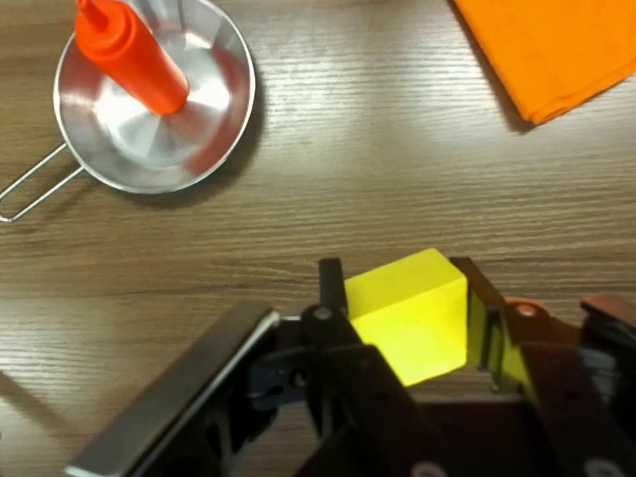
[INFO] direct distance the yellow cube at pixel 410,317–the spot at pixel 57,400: 30.8 centimeters
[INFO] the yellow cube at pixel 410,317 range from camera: 14.5 centimeters
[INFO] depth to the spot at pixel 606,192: 31.5 centimeters
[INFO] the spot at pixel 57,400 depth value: 34.7 centimeters
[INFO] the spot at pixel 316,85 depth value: 33.6 centimeters
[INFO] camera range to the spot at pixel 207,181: 34.2 centimeters
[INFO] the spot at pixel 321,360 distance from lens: 10.4 centimeters
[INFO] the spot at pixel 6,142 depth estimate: 35.7 centimeters
